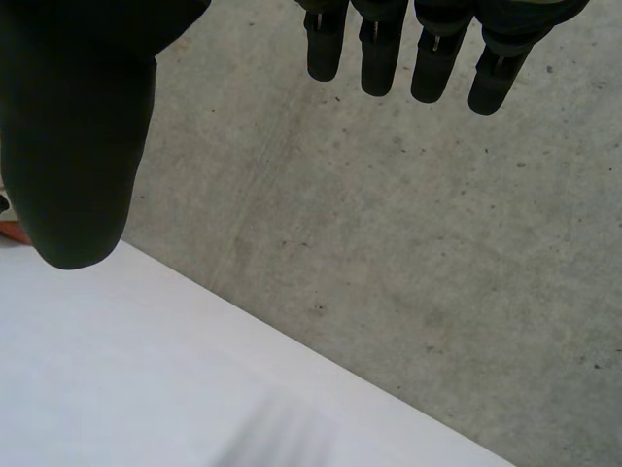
The point at 261,98 sits 707 millimetres from the camera.
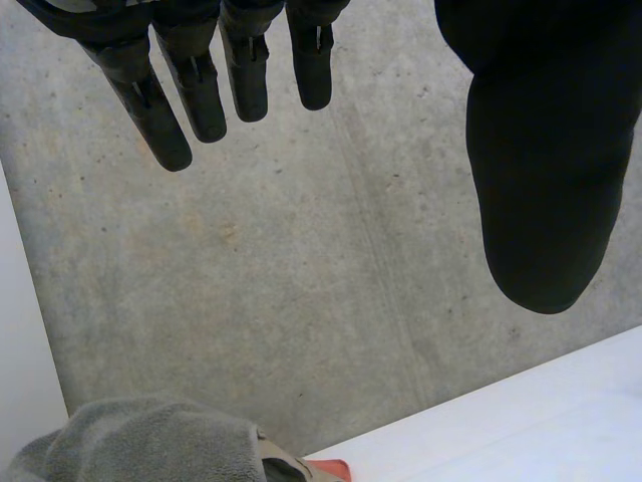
The point at 24,254 sits 621 millimetres from the camera.
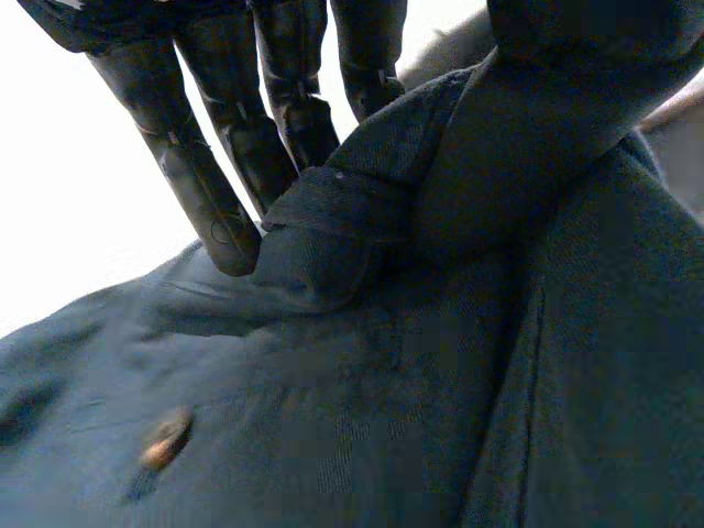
The point at 86,176 sits 711 millimetres from the camera.
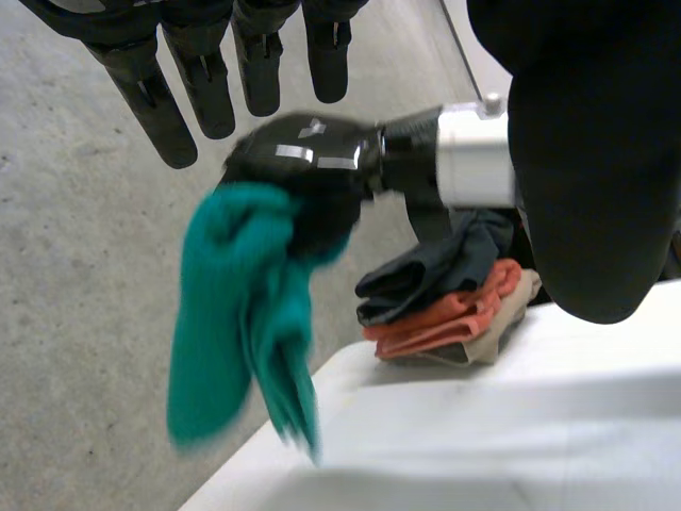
The point at 598,459 sits 382 millimetres from the camera.
